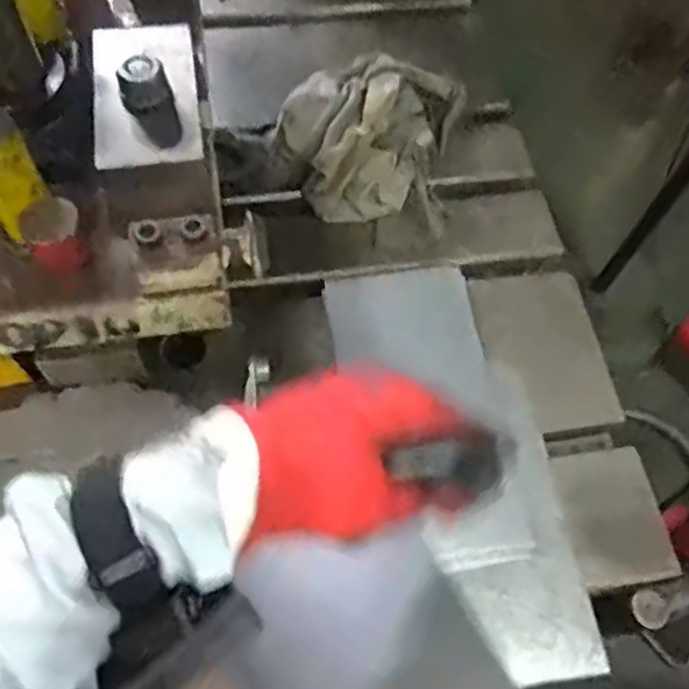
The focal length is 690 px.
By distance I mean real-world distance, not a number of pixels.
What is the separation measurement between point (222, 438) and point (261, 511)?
36 millimetres

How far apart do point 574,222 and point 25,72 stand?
212.7 centimetres

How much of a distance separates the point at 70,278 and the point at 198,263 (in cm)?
10.5

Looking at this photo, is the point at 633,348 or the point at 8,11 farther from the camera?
the point at 633,348

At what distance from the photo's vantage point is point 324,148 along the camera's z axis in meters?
0.65

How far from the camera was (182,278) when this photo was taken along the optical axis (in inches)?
18.34

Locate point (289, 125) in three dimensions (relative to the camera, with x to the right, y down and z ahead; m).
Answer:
(-0.053, -0.212, 0.667)

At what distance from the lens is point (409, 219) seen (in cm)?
68.7

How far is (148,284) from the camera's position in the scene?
46.4 cm

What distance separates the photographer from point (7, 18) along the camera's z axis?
0.47 metres

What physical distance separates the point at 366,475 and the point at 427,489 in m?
0.03

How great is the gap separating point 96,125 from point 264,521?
37.0cm

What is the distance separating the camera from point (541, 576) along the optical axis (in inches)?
20.83

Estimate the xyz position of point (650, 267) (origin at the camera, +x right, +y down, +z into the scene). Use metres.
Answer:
(0.830, -0.210, 1.878)

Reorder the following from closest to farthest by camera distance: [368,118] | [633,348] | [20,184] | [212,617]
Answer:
[212,617]
[20,184]
[368,118]
[633,348]

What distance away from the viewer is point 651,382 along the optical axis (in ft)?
5.93

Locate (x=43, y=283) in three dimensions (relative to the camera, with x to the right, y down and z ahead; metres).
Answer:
(-0.216, -0.044, 0.496)

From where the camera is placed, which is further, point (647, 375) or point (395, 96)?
point (647, 375)

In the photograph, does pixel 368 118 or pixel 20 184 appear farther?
pixel 368 118

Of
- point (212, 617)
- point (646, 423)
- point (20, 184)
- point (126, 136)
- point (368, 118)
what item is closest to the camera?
point (212, 617)

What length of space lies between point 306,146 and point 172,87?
155 mm

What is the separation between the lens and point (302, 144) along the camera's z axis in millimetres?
661

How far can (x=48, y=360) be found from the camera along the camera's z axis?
20.53 inches
